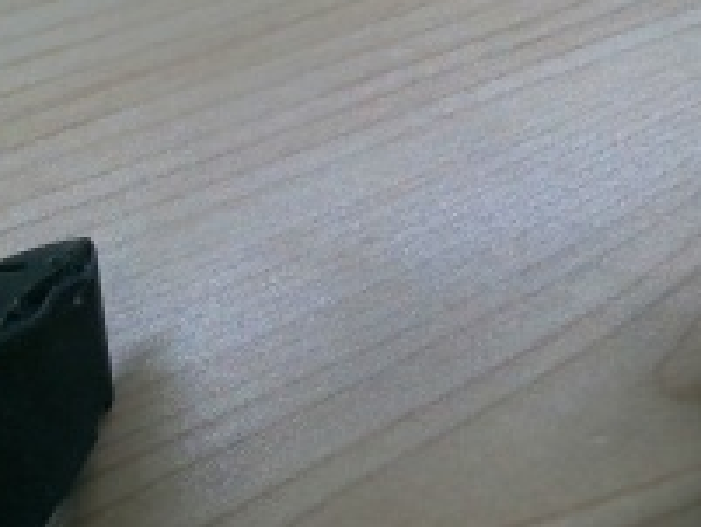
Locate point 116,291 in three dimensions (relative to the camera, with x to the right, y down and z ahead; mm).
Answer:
(-33, 4, 109)

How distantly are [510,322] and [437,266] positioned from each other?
13 millimetres

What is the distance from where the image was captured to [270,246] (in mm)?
112

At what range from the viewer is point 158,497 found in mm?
97

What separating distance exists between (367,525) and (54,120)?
7.9cm

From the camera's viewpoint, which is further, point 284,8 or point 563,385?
point 284,8

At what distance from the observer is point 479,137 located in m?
0.120

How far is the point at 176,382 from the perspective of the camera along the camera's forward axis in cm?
10.3

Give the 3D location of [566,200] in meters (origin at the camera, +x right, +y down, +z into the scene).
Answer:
(0.033, -0.010, 0.115)

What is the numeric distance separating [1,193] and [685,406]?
0.339 ft

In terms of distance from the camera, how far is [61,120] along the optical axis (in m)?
0.121

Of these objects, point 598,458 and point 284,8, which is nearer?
point 598,458

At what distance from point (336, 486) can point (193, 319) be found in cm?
3.0

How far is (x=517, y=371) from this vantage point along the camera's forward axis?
4.08 inches

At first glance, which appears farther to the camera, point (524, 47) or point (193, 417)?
point (524, 47)

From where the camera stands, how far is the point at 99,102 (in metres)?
0.123

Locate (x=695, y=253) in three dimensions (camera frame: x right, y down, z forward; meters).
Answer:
(0.051, -0.002, 0.111)

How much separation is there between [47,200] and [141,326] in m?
0.026

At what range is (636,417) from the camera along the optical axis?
0.101 metres

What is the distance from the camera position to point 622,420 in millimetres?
101

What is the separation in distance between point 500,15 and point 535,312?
0.055 m
